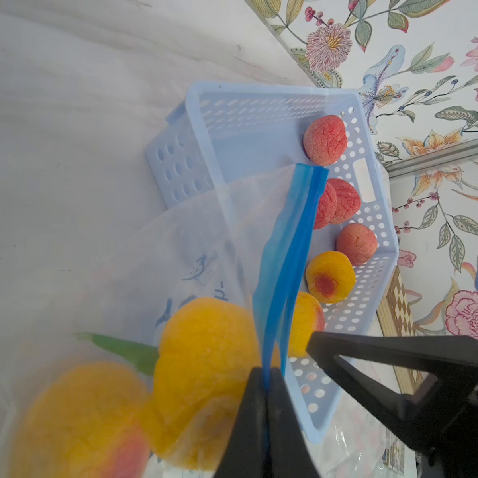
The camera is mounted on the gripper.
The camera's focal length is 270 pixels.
- If the peach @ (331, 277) slid sideways at a constant speed, which way, right or left, would get it out of the photo sooner?
a. left
b. right
- b.
- Does the peach fall inside the right half of the frame?
a. no
b. yes
- b.
